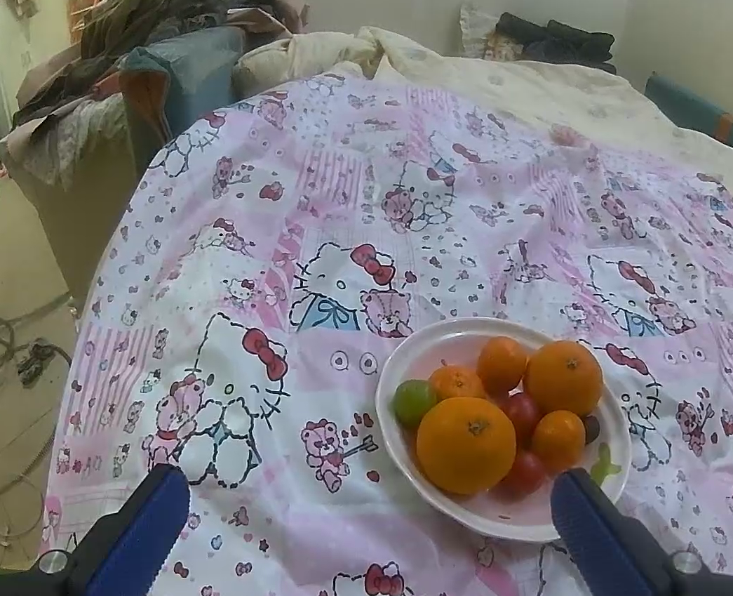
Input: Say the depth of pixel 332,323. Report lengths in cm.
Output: 35.3
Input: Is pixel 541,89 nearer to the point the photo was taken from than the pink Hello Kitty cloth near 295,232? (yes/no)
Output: No.
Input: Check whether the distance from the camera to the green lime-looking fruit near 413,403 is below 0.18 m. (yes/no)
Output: No.
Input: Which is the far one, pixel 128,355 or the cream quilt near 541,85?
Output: cream quilt near 541,85
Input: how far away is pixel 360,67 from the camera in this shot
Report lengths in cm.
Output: 90.2
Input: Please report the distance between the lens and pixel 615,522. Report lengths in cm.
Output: 6.9
